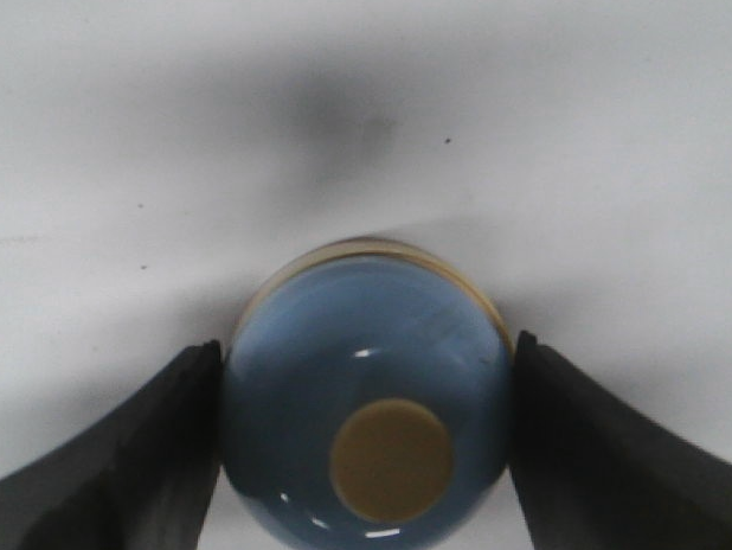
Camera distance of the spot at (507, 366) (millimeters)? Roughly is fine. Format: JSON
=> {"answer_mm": 109}
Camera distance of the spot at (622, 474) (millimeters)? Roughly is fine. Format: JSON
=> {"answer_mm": 79}
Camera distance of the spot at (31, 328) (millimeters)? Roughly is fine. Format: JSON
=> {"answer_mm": 129}
